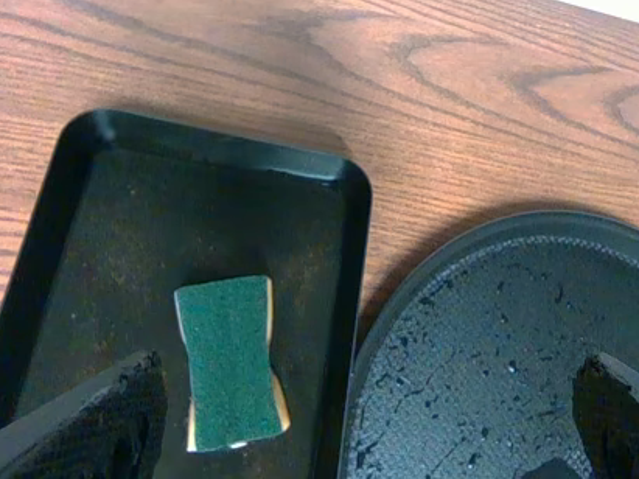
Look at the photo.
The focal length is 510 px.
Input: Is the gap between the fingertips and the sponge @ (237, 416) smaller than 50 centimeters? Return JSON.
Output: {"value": true}
